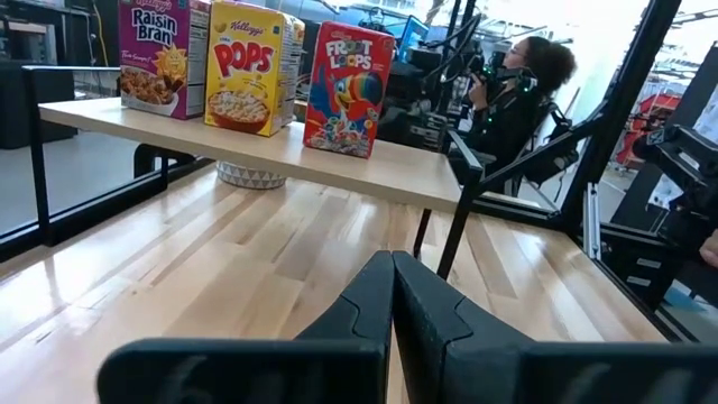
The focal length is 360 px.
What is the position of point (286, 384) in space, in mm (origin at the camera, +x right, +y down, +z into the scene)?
(-7, 18, 36)

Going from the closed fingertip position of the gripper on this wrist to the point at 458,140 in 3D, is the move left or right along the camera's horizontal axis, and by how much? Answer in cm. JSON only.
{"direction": "right", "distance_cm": 10.0}

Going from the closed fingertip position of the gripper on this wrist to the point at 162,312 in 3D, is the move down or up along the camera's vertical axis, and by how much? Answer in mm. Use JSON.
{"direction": "down", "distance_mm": 79}

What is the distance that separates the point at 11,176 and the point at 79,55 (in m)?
1.97

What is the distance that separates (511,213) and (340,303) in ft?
2.49

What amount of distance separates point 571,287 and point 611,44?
470.2 cm

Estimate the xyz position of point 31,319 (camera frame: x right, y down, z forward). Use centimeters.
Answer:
(-27.0, 9.4, 29.5)

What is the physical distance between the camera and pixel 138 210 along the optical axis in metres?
0.50

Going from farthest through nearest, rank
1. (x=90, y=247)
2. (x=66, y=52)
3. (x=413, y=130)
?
(x=66, y=52) > (x=413, y=130) > (x=90, y=247)

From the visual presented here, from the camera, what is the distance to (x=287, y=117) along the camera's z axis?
0.46 meters

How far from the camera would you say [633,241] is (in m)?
0.73

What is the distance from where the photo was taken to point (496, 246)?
0.62m

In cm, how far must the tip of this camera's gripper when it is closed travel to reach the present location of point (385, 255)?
1.1

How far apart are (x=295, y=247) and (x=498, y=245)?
1.171 ft

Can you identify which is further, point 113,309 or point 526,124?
point 526,124

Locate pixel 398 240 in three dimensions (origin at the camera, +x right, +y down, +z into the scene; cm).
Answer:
(5.8, 5.6, 56.9)

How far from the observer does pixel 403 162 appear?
1.363 ft

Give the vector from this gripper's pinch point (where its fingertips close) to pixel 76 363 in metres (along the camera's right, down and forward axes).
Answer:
(-0.221, 0.098, 0.156)

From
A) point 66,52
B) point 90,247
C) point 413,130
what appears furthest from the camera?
point 66,52

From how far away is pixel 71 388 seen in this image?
247 mm

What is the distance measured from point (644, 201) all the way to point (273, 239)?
3.99 metres

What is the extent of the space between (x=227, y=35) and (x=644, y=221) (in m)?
4.04

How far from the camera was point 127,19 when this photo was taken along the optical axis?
1.181ft

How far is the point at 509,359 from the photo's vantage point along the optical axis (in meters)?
0.04

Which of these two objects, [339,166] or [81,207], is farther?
[81,207]

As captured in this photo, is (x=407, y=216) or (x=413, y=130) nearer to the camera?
(x=413, y=130)

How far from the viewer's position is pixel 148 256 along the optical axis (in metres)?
0.41
